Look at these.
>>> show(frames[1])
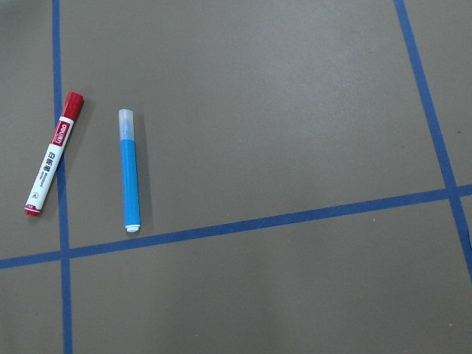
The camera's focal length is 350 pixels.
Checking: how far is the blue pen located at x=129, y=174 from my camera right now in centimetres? 36.4 cm
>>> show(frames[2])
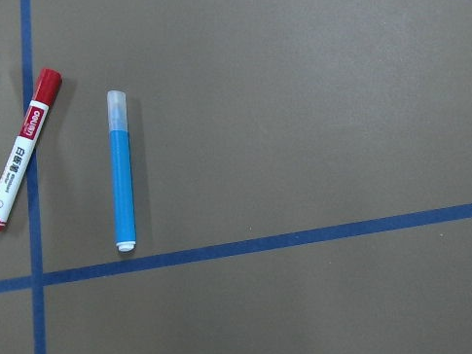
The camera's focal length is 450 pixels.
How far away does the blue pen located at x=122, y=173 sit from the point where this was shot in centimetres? 36.7 cm
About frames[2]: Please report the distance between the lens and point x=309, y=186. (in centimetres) 34.8 cm
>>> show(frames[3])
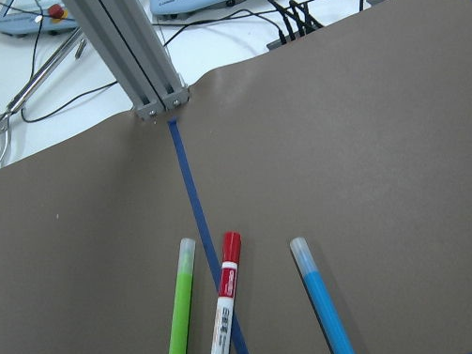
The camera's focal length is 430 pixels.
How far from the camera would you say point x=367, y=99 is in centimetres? 48.3 cm
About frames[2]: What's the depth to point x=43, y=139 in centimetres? 40.1 cm
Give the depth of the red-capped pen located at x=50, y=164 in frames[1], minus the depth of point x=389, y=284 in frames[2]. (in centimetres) 5.7 cm
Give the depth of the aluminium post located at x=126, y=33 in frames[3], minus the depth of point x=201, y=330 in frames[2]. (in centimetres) 10.7 cm
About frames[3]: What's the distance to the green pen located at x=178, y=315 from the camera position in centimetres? 40.6 cm
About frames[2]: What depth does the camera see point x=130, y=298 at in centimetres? 35.7 cm
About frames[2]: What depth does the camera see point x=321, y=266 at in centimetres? 33.4 cm
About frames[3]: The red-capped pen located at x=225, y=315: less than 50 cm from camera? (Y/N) Y
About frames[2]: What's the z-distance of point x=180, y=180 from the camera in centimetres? 36.9 cm
